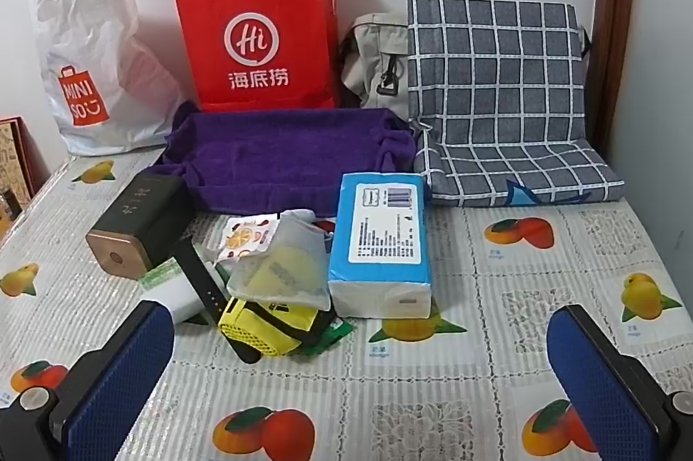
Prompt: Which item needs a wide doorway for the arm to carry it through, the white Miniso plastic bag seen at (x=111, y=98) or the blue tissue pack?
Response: the white Miniso plastic bag

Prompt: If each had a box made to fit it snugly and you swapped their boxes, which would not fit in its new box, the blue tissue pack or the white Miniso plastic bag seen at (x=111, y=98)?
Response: the white Miniso plastic bag

